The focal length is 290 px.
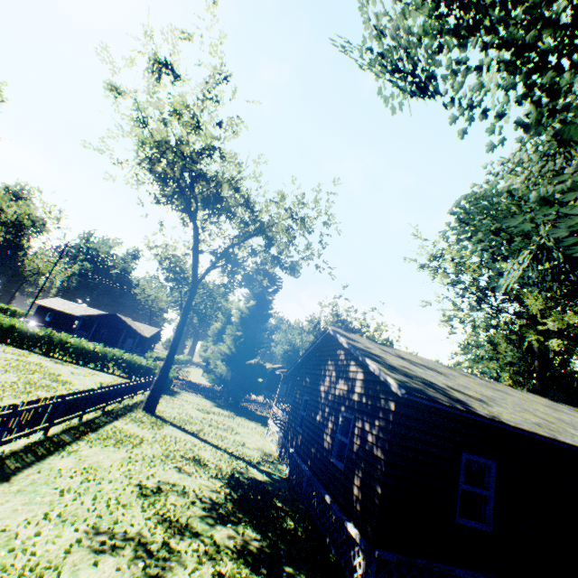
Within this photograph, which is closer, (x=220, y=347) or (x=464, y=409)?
(x=464, y=409)

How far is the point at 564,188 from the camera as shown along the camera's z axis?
29.5ft

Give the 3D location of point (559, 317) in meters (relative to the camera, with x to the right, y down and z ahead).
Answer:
(19.33, 2.03, 20.66)

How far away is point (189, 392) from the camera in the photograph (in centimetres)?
3030

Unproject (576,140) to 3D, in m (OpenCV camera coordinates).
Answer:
(8.23, -4.25, 8.27)

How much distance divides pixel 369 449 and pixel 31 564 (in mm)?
7120

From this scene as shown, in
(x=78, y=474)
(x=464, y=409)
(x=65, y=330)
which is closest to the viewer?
(x=464, y=409)

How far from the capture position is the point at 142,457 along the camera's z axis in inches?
412

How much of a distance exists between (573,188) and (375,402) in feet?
29.1

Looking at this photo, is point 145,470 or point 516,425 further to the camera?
point 145,470

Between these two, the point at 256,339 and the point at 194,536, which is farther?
the point at 256,339

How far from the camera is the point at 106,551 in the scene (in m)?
5.53

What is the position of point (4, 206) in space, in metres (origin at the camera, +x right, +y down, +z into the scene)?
(-43.77, -12.73, 44.53)

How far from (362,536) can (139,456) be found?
26.3 feet

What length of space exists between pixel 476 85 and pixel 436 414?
31.1ft

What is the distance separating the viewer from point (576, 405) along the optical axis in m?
69.4

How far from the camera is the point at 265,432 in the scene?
2186 cm

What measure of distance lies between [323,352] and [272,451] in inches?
292

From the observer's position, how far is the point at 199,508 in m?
8.13

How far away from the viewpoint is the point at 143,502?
24.8 ft

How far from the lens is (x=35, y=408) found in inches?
349

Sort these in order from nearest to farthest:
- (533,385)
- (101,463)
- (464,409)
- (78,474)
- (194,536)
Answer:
1. (464,409)
2. (194,536)
3. (78,474)
4. (101,463)
5. (533,385)

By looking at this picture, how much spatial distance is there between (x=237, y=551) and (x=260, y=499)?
3.20 meters
